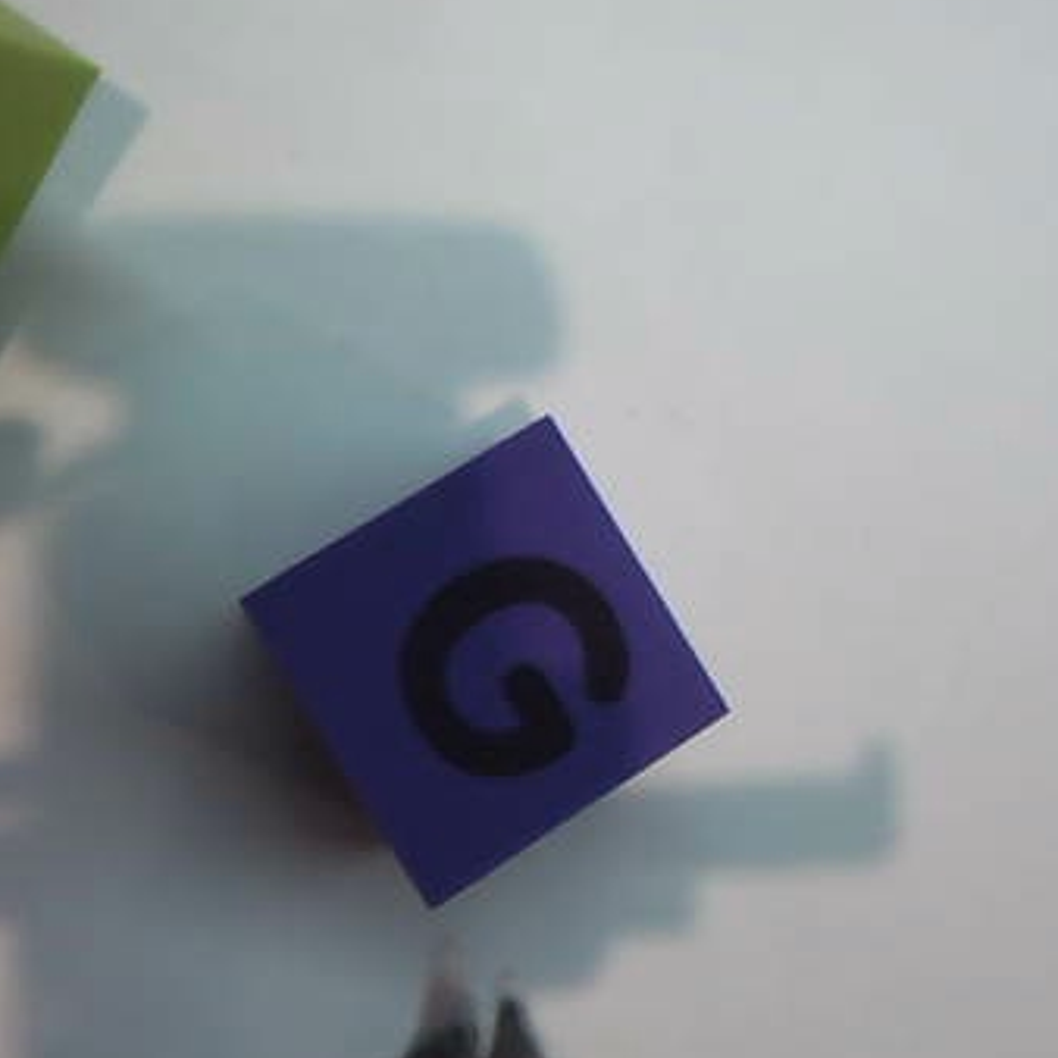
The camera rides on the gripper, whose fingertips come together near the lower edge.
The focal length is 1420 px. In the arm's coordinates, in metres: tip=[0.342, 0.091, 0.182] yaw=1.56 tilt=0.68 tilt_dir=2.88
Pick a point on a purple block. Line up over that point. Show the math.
Purple block: at (486, 662)
Going straight down, the gripper lands at: (410, 819)
Gap right in the image ≈ 0.010 m
Gap up in the image ≈ 0.021 m
Image right, in the arm's axes = (cos(yaw), sin(yaw)) = (cos(1.56), sin(1.56)) = (0.011, 1.000)
Image up, in the arm's axes = (-sin(yaw), cos(yaw)) = (-1.000, 0.011)
Move = gap right × image right + gap up × image up = 0.010 × (0.011, 1.000) + 0.021 × (-1.000, 0.011) = (-0.021, 0.010) m
New position = tip + move = (0.342, 0.091) + (-0.021, 0.010) = (0.321, 0.101) m
Length of the move = √((-0.021)² + 0.010²) = 0.023 m
Lined up before the move (within 0.02 m)? 0.023 ≥ 0.02, so no
